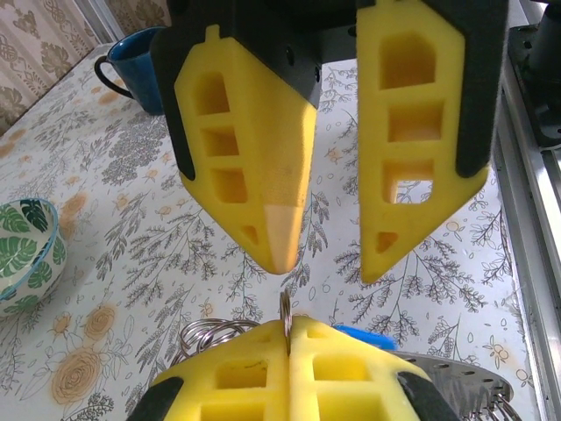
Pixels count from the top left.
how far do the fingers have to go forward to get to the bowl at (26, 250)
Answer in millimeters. 220 mm or so.
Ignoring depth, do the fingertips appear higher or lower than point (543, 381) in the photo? The fingertips are higher in the photo.
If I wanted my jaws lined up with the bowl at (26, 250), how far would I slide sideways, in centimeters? Just about 26.3 cm left.
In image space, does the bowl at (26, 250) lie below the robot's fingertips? No.
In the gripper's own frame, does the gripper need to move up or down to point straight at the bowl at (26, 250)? The gripper should go down.
